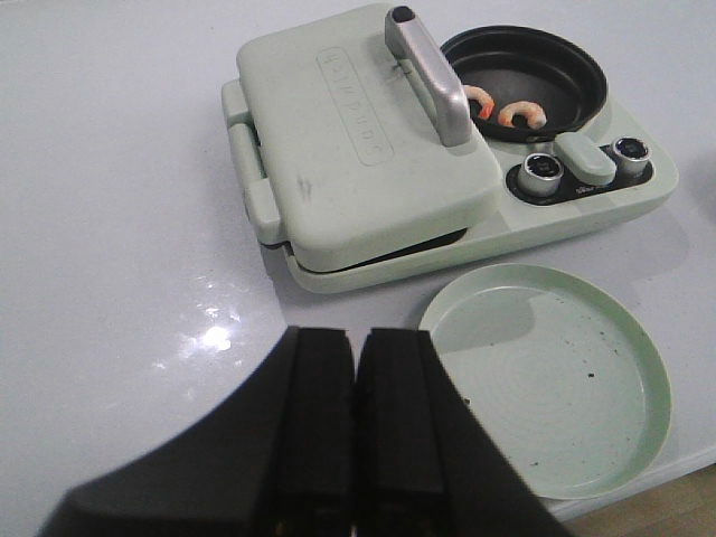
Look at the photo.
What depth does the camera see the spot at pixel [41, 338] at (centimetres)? 43.7 centimeters
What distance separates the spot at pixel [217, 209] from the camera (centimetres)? 52.2 centimeters
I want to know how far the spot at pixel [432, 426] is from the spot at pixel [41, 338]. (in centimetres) 44.1 centimeters
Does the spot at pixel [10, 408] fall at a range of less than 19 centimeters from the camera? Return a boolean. false
